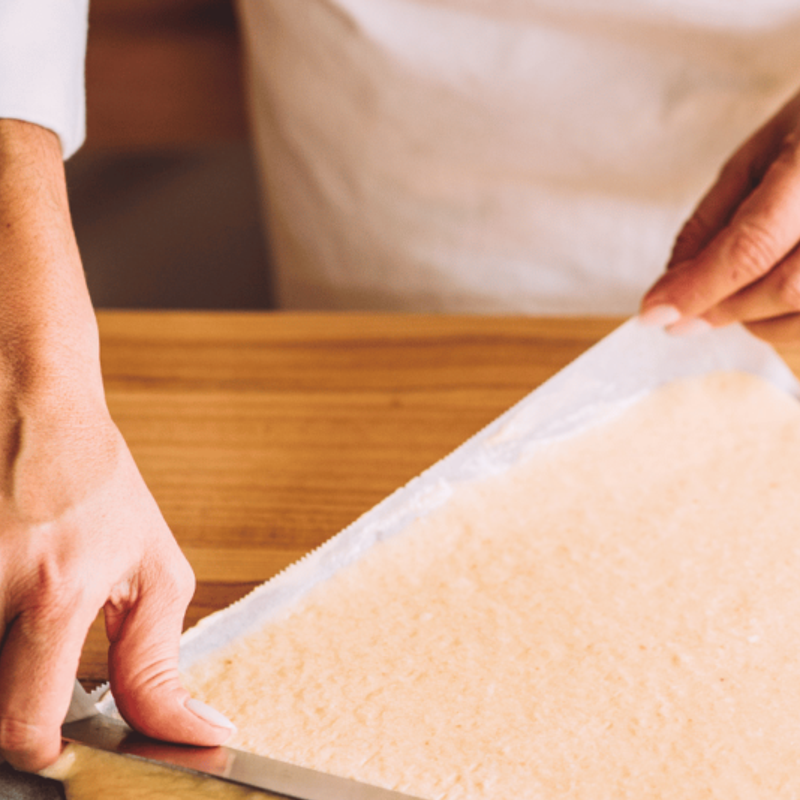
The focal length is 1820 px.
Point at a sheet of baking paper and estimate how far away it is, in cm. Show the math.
Position in the image: (504, 447)
Opposite edges: (102, 704), (737, 327)
Size in pixels = √((737 − 102)² + (704 − 327)²) = 738 px
Actual size ≈ 27.2 cm
Distance = focal length × actual size / size in pixels = 1820 × 27.2 / 738 = 67.1 cm
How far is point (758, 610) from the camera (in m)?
0.59
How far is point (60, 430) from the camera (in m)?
0.52
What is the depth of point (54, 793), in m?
0.54
